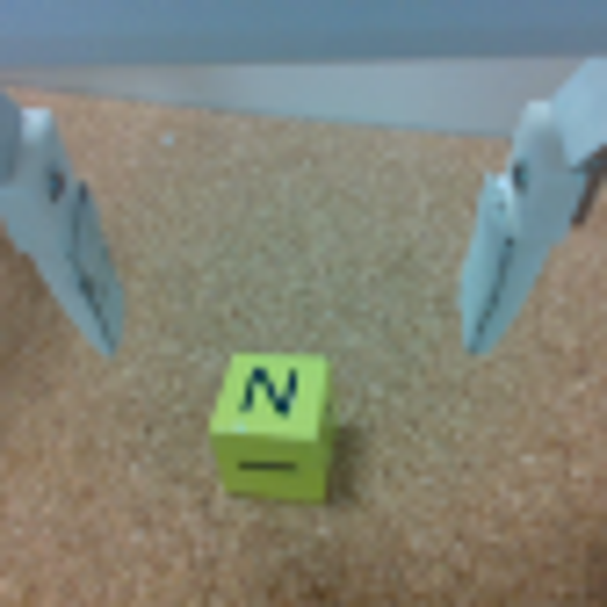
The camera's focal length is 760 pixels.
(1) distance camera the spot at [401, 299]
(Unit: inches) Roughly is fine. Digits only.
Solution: 13
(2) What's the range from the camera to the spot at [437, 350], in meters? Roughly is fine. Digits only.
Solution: 0.30
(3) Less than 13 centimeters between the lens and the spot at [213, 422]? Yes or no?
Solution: no
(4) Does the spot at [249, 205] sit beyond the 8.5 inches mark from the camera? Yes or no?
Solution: yes
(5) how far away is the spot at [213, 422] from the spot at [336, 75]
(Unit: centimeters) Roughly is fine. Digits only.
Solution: 26
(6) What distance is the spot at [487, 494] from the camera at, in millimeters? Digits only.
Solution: 251
